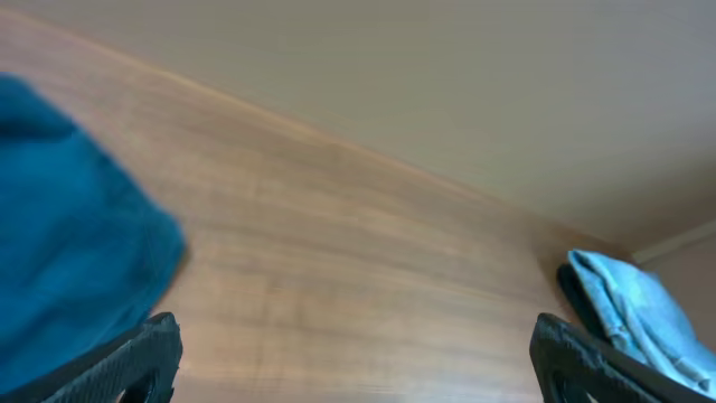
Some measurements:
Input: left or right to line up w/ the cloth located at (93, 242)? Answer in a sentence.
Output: With respect to the fingers, the cloth located at (93, 242) is located on the left.
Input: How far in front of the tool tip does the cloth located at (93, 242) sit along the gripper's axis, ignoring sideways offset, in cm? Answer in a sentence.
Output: The forward distance from the fingertips along the tool axis to the cloth located at (93, 242) is 13.1 centimetres.
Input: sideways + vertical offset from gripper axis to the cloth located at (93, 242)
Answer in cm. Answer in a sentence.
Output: Aligning the claw with the cloth located at (93, 242) in the gripper's frame takes 17.6 centimetres left and 5.7 centimetres down.
